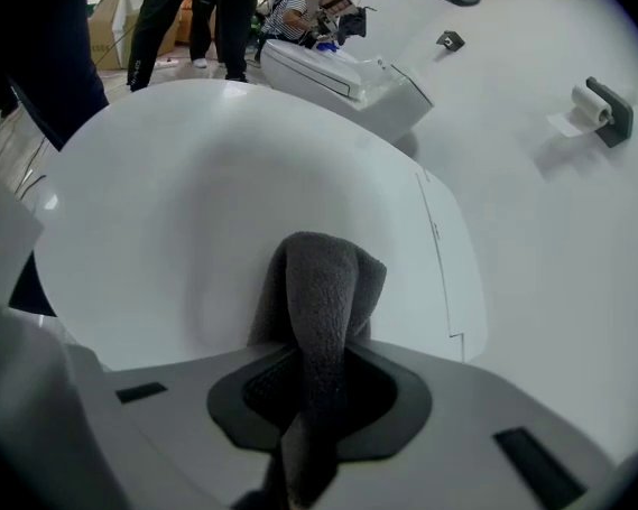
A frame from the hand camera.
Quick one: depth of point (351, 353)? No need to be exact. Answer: About 8 cm.
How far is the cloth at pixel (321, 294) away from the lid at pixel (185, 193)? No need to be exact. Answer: ~13 cm
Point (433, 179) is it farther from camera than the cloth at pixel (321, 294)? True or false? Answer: true
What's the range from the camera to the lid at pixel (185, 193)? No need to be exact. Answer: It's 11 cm away.
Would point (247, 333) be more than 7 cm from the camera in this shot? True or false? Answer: true
